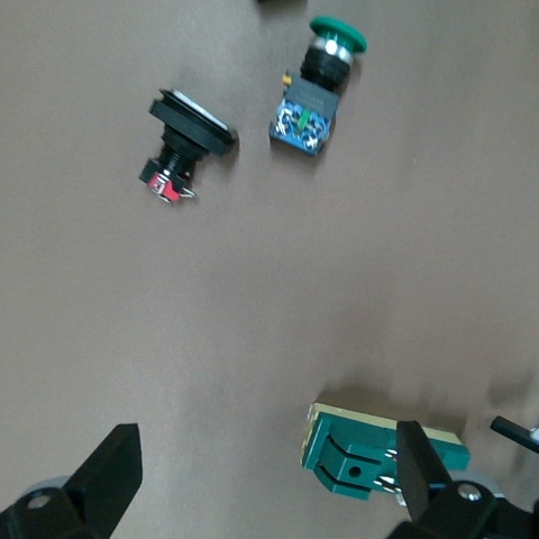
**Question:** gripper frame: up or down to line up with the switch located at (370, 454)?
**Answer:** Down

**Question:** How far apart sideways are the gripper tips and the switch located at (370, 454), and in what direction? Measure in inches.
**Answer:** Right by 2.4 inches

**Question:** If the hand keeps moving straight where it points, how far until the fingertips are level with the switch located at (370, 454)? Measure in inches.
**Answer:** ~4.8 inches

